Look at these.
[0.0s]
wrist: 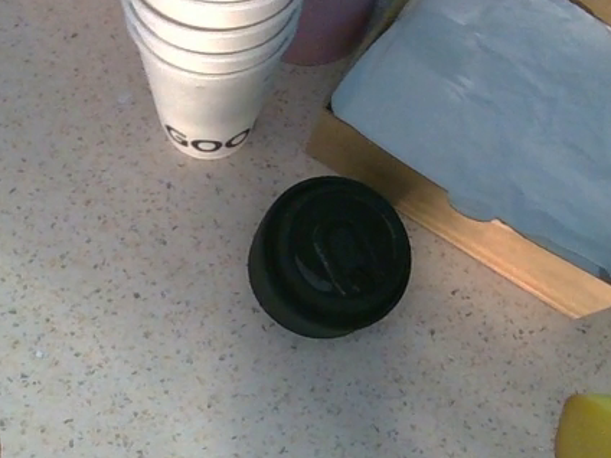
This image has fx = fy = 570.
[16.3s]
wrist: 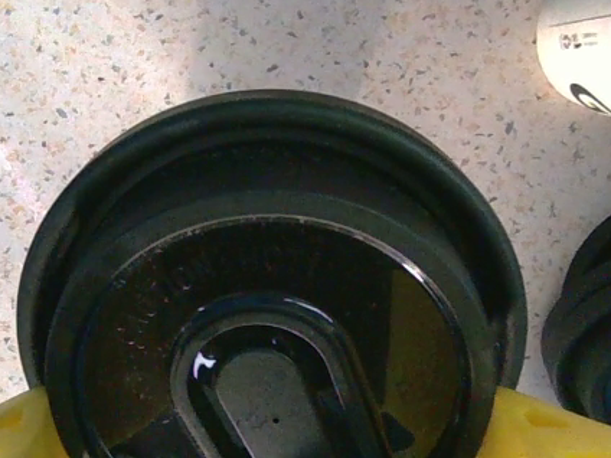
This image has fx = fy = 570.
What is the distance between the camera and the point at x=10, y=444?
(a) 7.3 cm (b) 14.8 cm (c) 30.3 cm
(a)
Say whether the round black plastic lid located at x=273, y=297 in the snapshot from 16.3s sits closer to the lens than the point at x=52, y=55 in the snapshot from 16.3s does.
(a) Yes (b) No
(a)
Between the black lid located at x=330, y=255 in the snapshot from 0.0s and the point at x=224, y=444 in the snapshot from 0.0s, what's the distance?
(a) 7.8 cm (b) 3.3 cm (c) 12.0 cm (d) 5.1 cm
(c)
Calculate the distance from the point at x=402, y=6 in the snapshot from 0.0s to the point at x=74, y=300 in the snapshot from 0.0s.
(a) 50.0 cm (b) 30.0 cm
(b)
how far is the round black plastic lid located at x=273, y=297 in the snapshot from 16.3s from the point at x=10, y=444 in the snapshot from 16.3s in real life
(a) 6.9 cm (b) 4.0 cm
(b)
